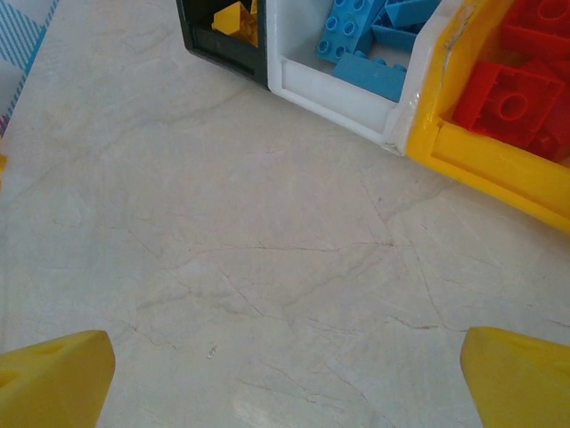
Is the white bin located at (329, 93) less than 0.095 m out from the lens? No
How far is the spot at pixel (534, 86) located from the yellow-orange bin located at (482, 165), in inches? About 1.7 in
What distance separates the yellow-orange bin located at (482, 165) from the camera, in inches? About 7.0 in
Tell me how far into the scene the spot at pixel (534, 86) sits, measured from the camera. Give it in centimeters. About 16.5 cm
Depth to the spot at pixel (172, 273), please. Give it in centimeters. About 31.1 cm
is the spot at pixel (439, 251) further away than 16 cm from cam Yes
